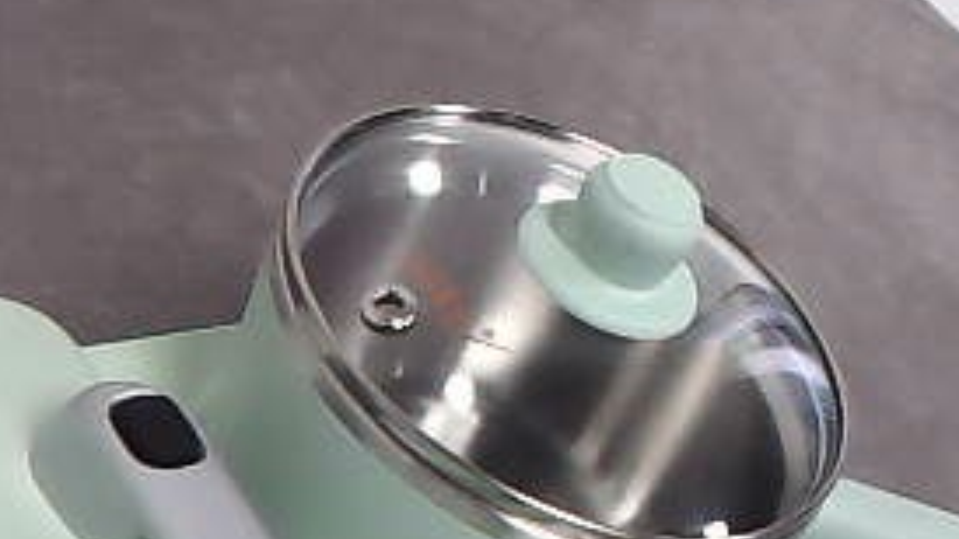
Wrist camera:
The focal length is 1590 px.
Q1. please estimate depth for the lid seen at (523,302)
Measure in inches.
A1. 15.3 in.

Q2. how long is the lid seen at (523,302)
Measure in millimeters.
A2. 151 mm.

